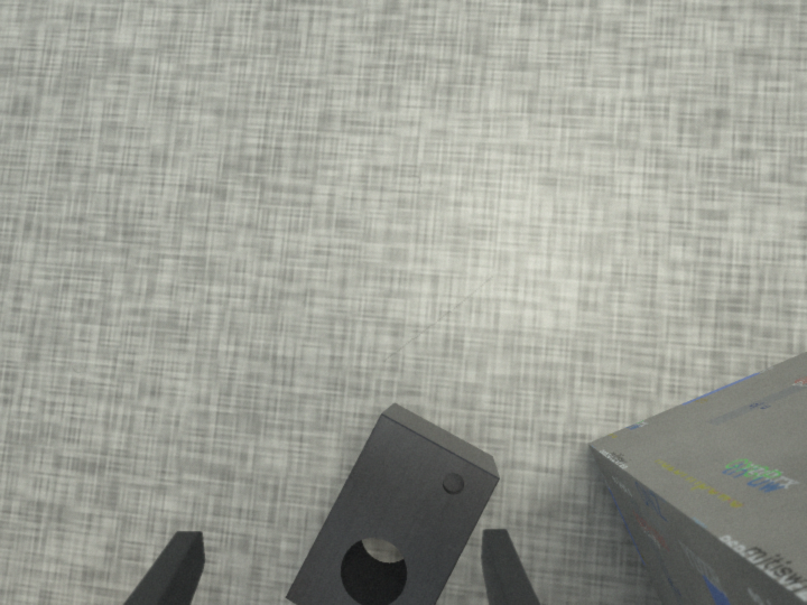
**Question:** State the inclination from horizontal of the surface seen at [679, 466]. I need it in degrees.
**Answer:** 90 deg

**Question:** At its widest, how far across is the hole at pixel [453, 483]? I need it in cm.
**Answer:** 0.7 cm

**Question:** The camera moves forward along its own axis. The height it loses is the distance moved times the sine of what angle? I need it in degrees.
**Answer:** 83 deg

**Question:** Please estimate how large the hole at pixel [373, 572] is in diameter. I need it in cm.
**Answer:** 2.3 cm

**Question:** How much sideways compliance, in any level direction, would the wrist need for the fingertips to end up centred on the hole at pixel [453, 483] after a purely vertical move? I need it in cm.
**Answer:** 2.5 cm

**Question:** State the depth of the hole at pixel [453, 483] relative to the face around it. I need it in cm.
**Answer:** 0.5 cm

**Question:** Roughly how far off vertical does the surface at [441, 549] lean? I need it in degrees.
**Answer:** 90 deg

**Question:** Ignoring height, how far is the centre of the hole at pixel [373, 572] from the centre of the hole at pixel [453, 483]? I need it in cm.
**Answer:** 4.0 cm

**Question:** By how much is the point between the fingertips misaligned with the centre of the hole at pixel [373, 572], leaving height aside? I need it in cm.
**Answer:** 2.9 cm

